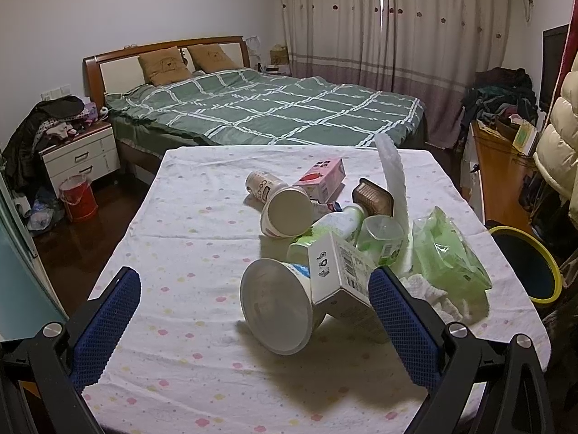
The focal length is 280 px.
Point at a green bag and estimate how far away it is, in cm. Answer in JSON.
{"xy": [443, 257], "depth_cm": 26.3}
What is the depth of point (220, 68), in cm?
261.4
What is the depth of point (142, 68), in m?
2.166
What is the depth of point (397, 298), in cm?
8.4
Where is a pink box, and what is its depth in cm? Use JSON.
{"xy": [321, 179], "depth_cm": 43.1}
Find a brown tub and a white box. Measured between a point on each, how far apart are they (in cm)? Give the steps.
Brown tub: at (373, 201), depth: about 37.0 cm
White box: at (339, 276), depth: about 20.6 cm
Offset across the image: about 11.7 cm
Depth offset = 37.0 - 20.6 = 16.4 cm
Straight-line distance = sqrt(offset across the image^2 + depth offset^2) = sqrt(11.7^2 + 16.4^2) = 20.1 cm
